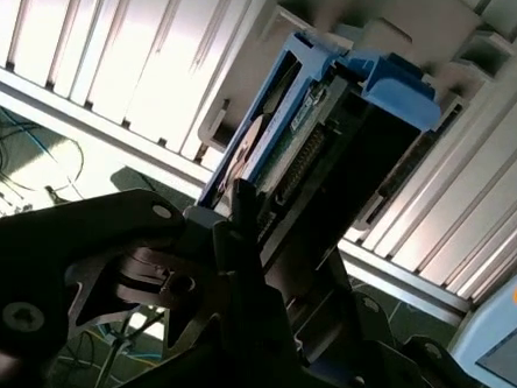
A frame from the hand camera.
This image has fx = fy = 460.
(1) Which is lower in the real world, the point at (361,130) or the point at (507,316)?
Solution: the point at (507,316)
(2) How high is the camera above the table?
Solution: approx. 46.2 centimetres
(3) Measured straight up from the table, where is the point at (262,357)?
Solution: approx. 39.8 centimetres
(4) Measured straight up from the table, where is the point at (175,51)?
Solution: approx. 0.0 centimetres
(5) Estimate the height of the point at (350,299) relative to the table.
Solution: approx. 35.7 centimetres
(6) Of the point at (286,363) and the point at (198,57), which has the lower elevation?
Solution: the point at (198,57)
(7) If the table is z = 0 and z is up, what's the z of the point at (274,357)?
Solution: approx. 39.6 centimetres
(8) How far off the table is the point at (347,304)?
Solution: approx. 35.9 centimetres
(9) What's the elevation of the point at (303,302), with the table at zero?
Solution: approx. 34.6 centimetres
